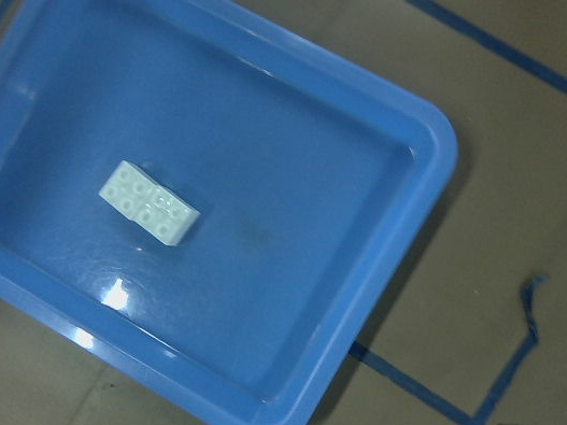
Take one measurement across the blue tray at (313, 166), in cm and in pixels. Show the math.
Physical span ≈ 26.3 cm
Edge pixels: (86, 347), (274, 26)
Span in the image = √((274 - 86)² + (347 - 26)²) = 372 px
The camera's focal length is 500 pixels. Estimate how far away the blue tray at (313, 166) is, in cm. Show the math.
Distance = focal length · physical span / span in the image = 500 · 26.3 / 372 = 35.3 cm
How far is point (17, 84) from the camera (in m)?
0.381
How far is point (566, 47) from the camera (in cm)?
34.8
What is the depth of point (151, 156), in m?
0.384
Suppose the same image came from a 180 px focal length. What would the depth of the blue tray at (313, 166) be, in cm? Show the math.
Distance = focal length · physical span / span in the image = 180 · 26.3 / 372 = 12.7 cm
